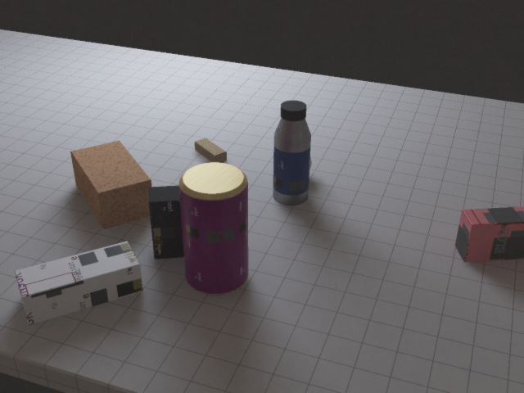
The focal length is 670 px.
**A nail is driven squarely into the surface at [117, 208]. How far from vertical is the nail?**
~90 degrees

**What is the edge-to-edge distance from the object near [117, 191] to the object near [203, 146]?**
~4 inches

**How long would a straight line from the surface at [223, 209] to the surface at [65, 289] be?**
~7 inches

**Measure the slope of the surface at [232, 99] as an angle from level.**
~0 degrees

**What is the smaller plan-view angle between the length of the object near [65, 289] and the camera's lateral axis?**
~26 degrees

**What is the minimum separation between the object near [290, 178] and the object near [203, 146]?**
~4 inches

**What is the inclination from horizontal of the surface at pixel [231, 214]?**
~90 degrees

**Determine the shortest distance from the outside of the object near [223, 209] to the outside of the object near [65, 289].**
~2 inches

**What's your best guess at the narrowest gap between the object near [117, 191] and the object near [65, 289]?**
~3 inches

